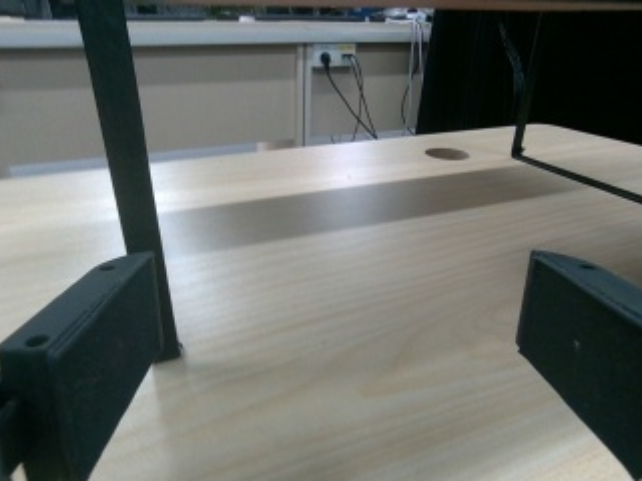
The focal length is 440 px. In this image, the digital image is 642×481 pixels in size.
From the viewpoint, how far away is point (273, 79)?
1324mm

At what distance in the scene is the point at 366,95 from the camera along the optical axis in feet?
4.849

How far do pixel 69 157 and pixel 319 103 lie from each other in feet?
2.512

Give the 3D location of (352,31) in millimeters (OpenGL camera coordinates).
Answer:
(94, 647, -1347)

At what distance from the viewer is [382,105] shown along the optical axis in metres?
1.522

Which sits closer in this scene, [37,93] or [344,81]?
[37,93]

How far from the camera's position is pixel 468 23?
3.730ft

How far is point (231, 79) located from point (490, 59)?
2.370 ft

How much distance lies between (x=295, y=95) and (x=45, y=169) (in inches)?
29.84

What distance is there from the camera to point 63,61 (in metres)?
1.082

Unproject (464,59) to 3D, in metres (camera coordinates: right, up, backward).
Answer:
(0.378, 0.480, -1.166)

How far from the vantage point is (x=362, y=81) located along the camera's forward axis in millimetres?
1450

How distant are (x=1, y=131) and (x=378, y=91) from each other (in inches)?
44.07

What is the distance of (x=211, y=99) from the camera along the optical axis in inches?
50.07

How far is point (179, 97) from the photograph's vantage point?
1.231 metres

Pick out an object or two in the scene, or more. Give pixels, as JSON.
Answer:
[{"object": "black shelf rack", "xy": [125, 181]}]
